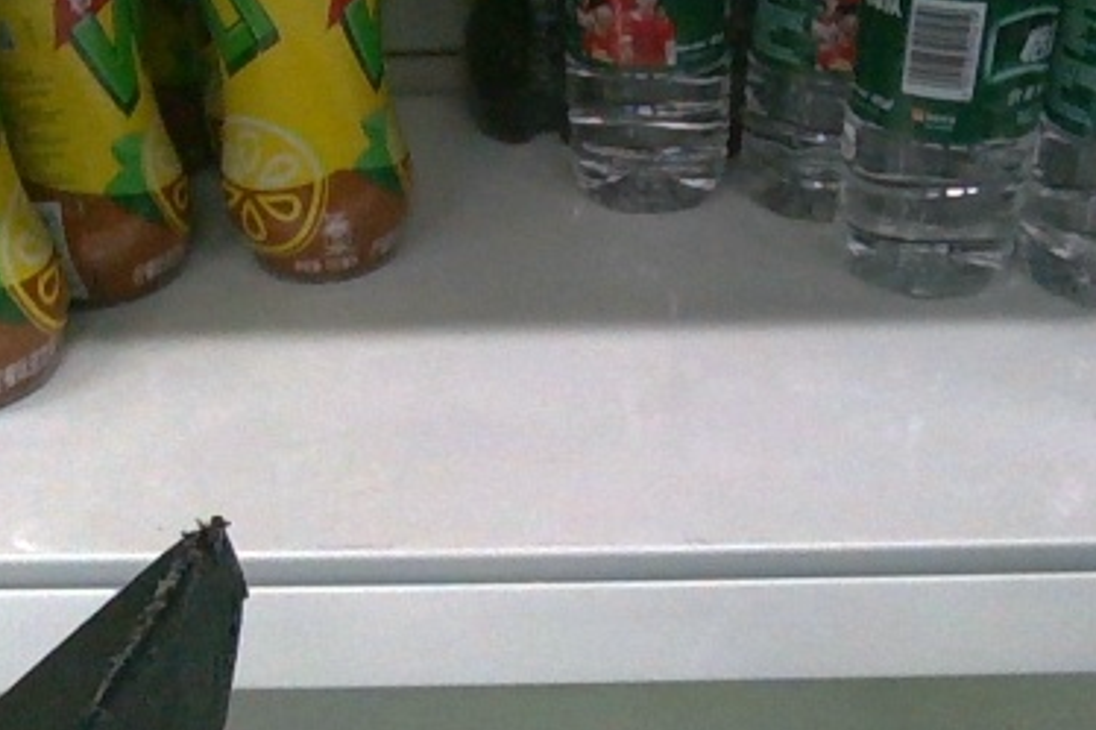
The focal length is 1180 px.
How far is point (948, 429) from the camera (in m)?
0.348
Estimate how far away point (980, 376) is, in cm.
37.0
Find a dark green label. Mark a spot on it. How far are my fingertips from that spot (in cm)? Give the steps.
Where the fingertips would meet: at (711, 581), depth ≈ 10.0 cm
Dark green label: at (956, 42), depth ≈ 35.9 cm
Ahead = object depth − fingertip depth = 35.9 − 10.0 = 25.9 cm
Right of the fingertips ≈ 9.7 cm
Down from the fingertips ≈ -10.6 cm
Distance = √(ahead² + right² + down²) = √(25.9² + 9.7² + (-10.6)²) = 29.6 cm
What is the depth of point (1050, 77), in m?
0.381
